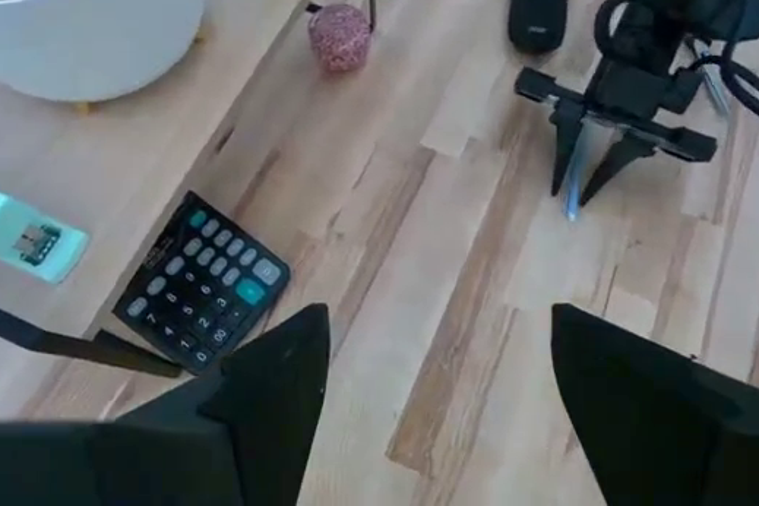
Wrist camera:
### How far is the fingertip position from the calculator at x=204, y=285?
0.350 meters

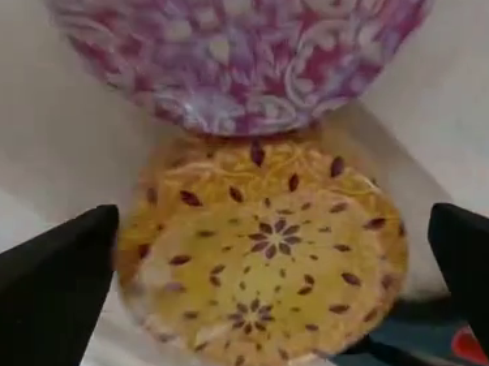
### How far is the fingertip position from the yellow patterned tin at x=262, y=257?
0.025 meters

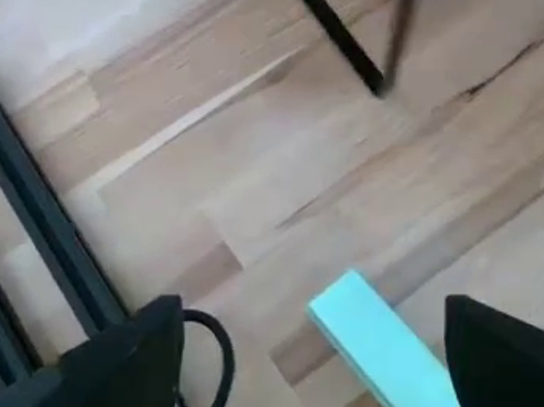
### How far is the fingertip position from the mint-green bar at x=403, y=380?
0.120 meters

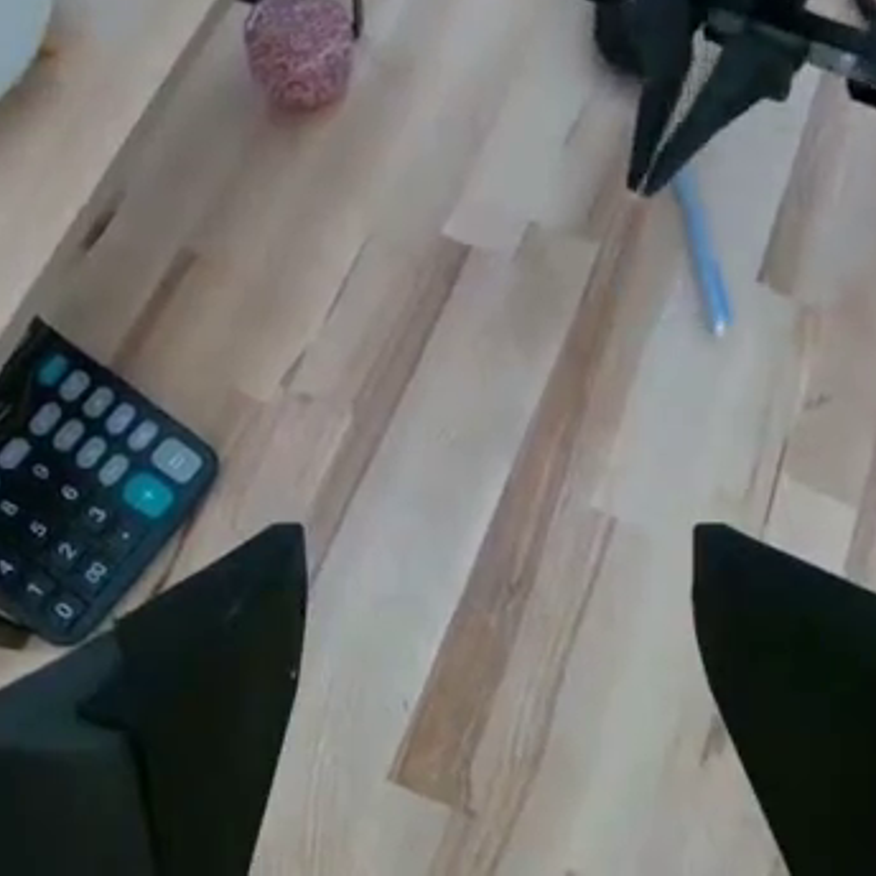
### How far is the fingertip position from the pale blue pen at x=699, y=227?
0.437 meters

